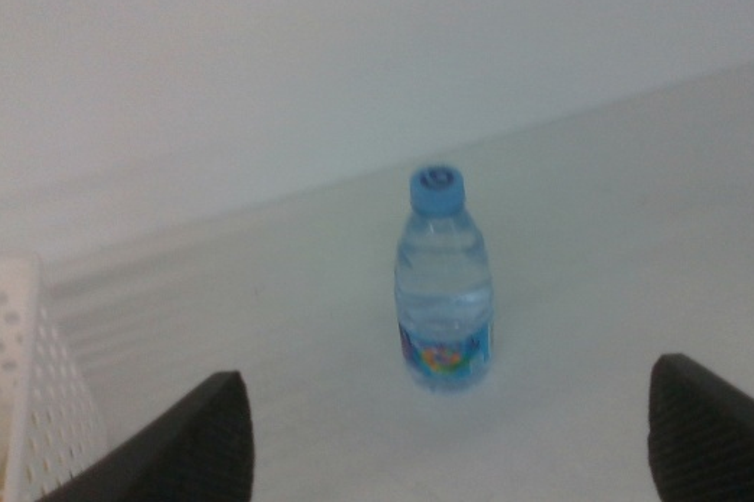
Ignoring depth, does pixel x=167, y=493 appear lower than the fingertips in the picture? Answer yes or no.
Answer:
Yes.
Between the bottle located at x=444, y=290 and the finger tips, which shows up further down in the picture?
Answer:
The finger tips.
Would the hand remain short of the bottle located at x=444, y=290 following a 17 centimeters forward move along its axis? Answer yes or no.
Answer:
Yes.
